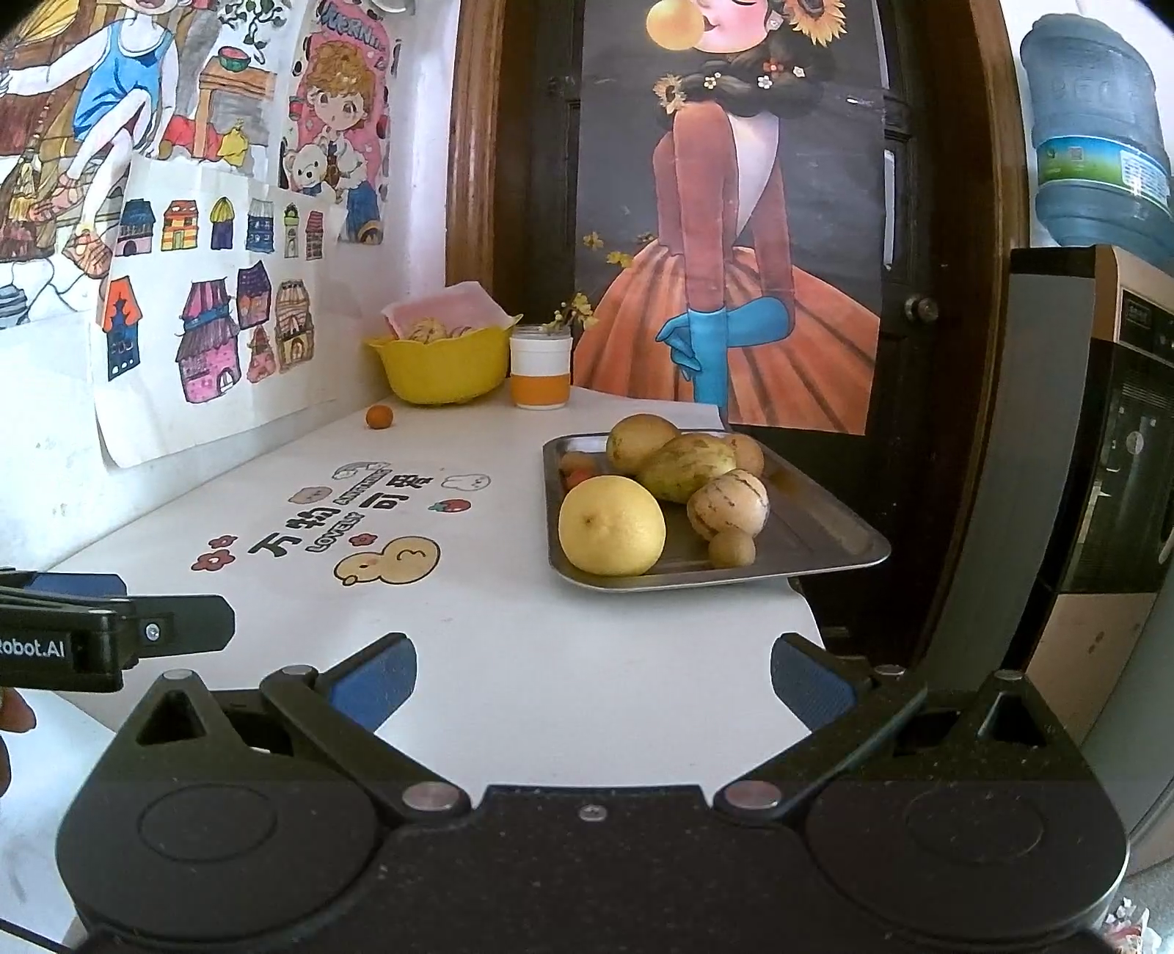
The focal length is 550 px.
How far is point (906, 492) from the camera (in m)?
1.009
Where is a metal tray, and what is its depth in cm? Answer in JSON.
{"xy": [822, 529], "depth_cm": 35.2}
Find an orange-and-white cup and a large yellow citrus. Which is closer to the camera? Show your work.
Orange-and-white cup: pixel (540, 368), depth ≈ 67.7 cm
Large yellow citrus: pixel (611, 525), depth ≈ 26.4 cm
Comparison: 26.4 < 67.7
Answer: large yellow citrus
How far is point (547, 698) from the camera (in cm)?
21.0
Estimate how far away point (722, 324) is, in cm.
96.4
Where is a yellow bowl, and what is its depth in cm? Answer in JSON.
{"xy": [445, 368], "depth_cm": 65.5}
